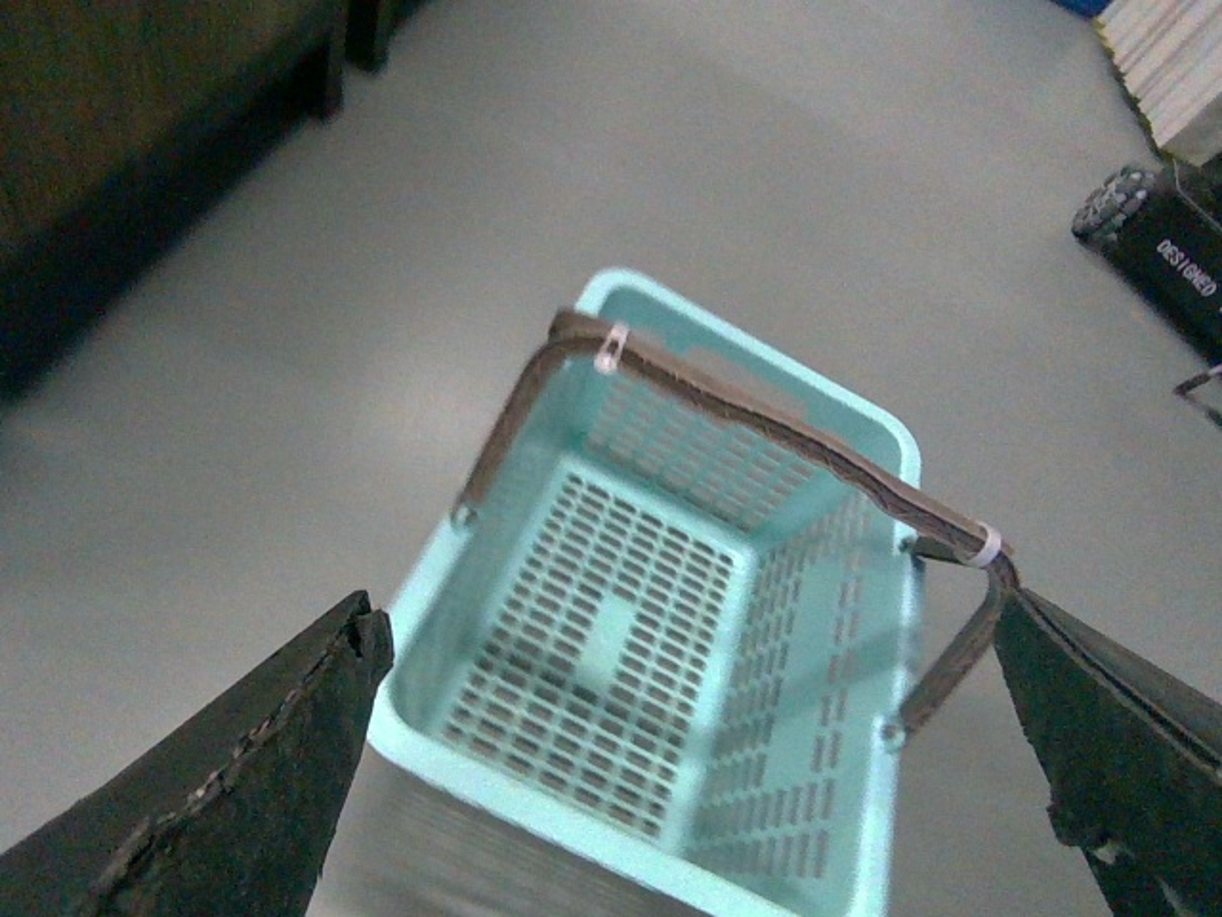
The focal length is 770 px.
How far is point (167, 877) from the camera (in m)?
0.060
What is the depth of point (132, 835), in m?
0.061
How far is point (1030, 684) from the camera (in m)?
0.093
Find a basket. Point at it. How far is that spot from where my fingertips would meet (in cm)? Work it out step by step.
Where the fingertips would meet: at (687, 608), depth ≈ 10.2 cm
Basket: at (655, 631), depth ≈ 64.2 cm
Ahead = object depth - fingertip depth = 64.2 - 10.2 = 54.0 cm
Right of the fingertips ≈ 2.8 cm
Down from the fingertips ≈ 11.8 cm
Straight-line distance = √(ahead² + right² + down²) = √(54.0² + 2.8² + 11.8²) = 55.3 cm
